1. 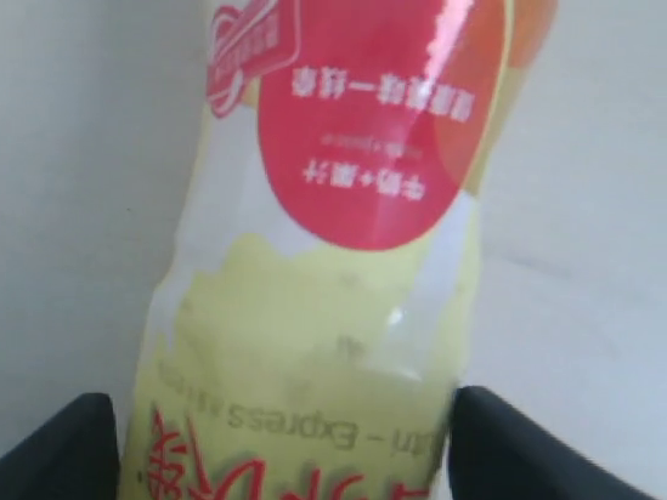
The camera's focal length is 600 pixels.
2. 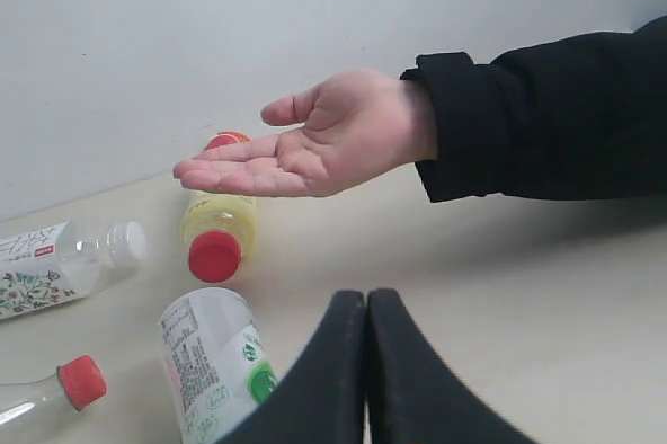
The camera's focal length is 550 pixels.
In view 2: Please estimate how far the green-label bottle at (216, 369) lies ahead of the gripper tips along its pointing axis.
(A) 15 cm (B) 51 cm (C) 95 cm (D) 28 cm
(A)
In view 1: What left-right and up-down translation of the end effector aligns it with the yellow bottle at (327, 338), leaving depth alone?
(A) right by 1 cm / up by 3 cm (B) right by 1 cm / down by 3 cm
(A)
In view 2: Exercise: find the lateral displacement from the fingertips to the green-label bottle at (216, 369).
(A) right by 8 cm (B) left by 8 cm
(B)
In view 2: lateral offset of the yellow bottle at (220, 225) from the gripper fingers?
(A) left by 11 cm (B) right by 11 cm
(A)
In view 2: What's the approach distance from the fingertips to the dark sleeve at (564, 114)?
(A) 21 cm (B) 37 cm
(A)
